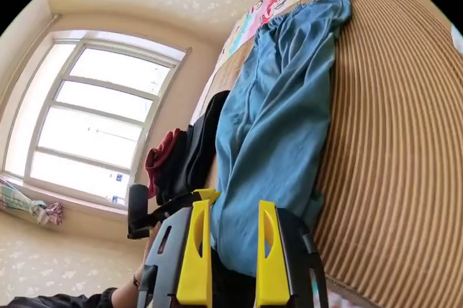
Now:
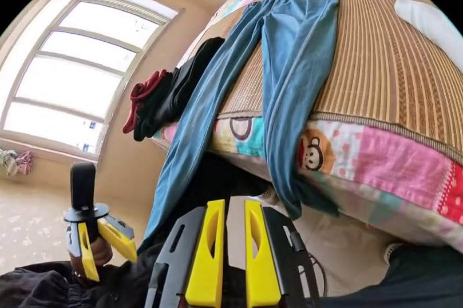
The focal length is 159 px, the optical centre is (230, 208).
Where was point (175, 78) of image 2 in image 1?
[189, 140]
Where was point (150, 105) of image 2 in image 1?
[168, 174]
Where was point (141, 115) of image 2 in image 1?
[160, 185]
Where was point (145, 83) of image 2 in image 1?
[159, 148]
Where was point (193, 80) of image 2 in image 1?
[207, 152]
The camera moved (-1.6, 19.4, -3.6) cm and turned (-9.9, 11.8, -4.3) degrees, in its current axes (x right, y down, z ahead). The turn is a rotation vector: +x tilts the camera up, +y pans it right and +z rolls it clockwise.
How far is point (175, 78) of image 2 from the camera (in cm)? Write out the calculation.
In image 1: (189, 140)
Lens distortion: too large to triangulate
Estimated depth ≈ 58.6 cm
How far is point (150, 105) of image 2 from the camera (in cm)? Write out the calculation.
In image 1: (168, 174)
Lens distortion: too large to triangulate
Estimated depth ≈ 59.1 cm
